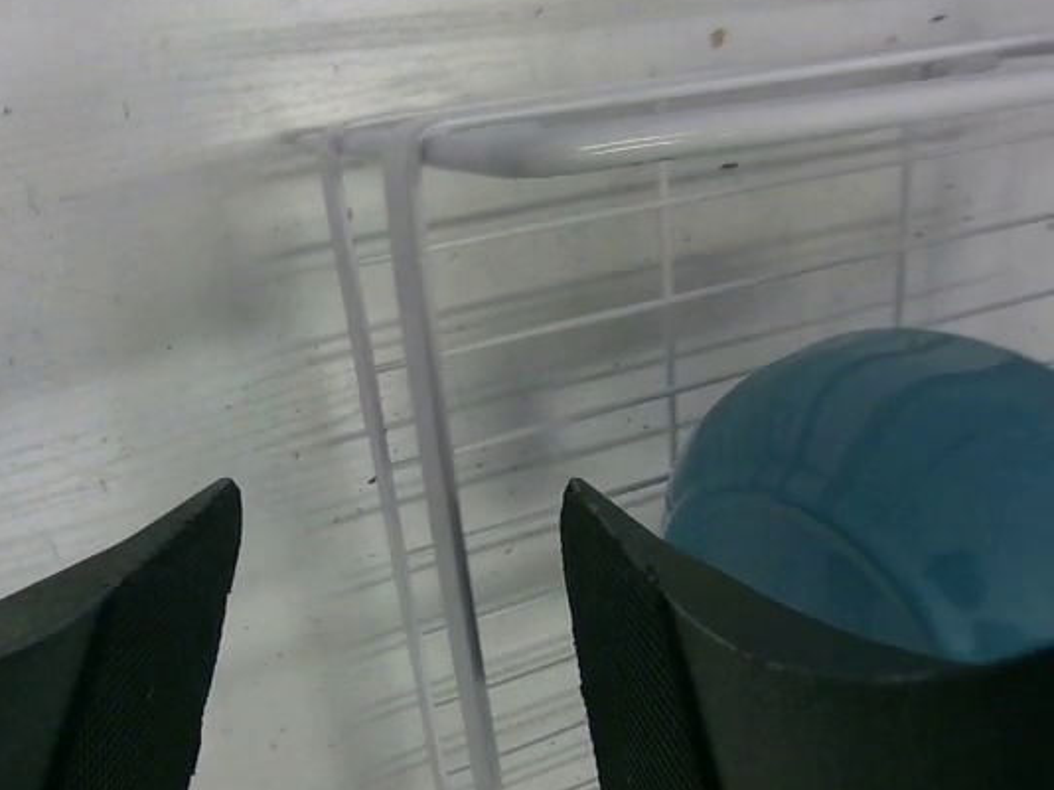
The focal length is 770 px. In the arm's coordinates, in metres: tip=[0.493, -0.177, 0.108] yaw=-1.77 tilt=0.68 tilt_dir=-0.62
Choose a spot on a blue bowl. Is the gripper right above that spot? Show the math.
Blue bowl: at (867, 480)
Going straight down, the gripper lands at: (308, 418)
Gap right in the image ≈ 0.083 m
Gap up in the image ≈ 0.012 m (as if seen from straight overhead; perspective puts the point's pixel below the landing spot)
Image right, in the arm's axes = (cos(yaw), sin(yaw)) = (cos(-1.77), sin(-1.77)) = (-0.198, -0.980)
Image up, in the arm's axes = (-sin(yaw), cos(yaw)) = (0.980, -0.198)
Move = gap right * image right + gap up * image up = 0.083 * (-0.198, -0.980) + 0.012 * (0.980, -0.198) = (-0.005, -0.084) m
Target = tip + move = (0.493, -0.177) + (-0.005, -0.084) = (0.488, -0.261) m
Distance to move = sqrt((-0.005)^2 + (-0.084)^2) = 0.084 m
Lined up (within 0.02 m)? 0.084 >= 0.02, so no
